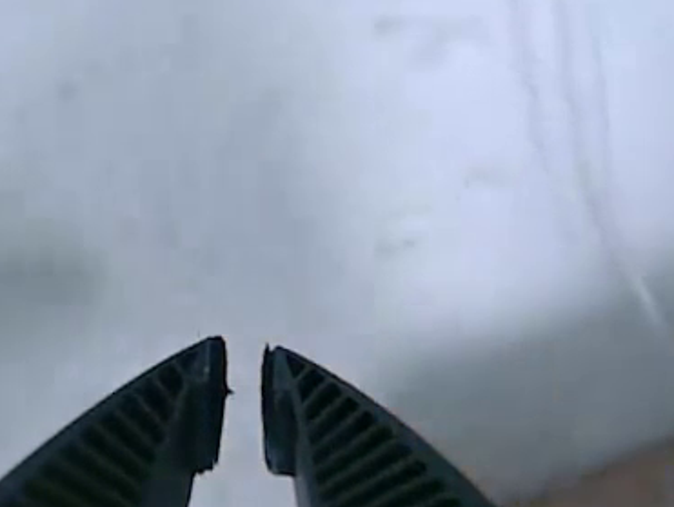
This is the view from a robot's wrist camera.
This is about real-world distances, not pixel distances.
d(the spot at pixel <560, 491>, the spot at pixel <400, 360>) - 0.054 meters.
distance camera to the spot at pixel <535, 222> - 0.209 meters.
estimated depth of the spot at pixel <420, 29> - 0.201 meters.
